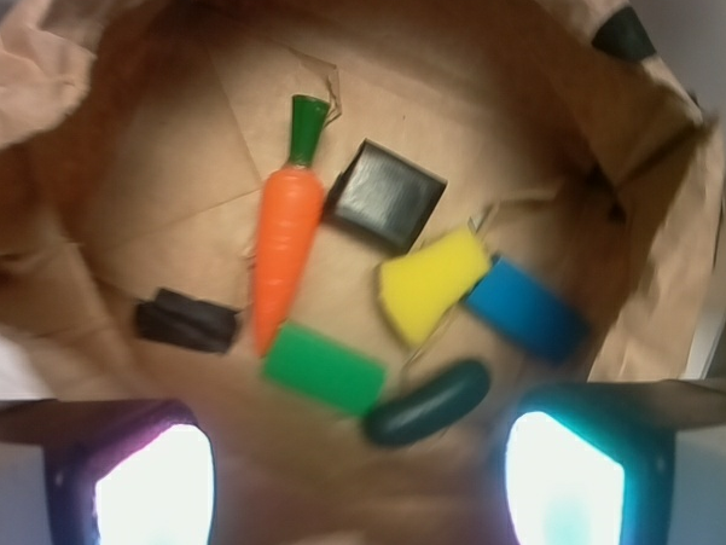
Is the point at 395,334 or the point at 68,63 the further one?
the point at 395,334

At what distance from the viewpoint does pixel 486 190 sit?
220mm

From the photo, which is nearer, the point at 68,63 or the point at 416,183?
the point at 68,63

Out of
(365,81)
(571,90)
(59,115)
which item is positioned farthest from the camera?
(365,81)

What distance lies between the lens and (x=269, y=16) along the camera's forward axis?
203 mm

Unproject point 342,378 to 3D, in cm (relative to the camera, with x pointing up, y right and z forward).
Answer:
(-5.4, -1.0, 20.1)

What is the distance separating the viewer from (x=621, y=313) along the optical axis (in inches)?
5.07

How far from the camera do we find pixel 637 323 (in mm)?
127

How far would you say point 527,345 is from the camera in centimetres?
20.3

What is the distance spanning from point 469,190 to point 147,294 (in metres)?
0.180

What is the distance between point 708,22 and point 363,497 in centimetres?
35.4

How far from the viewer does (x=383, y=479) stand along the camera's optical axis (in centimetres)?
17.7

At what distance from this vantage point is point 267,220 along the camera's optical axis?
183 mm

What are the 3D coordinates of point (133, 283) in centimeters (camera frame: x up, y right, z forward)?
(-0.5, -11.9, 19.9)

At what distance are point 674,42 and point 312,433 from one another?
317 mm

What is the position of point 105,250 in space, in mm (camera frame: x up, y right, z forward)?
(12, -133, 197)

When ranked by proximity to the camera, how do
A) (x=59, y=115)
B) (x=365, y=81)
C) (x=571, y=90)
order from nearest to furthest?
(x=59, y=115) → (x=571, y=90) → (x=365, y=81)

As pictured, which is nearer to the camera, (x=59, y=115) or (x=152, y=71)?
(x=59, y=115)

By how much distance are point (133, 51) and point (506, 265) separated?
214mm

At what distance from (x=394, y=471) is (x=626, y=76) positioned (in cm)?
18.5

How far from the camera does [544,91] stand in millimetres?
205

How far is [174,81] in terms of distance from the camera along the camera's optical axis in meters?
0.200

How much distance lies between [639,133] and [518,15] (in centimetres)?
7.3
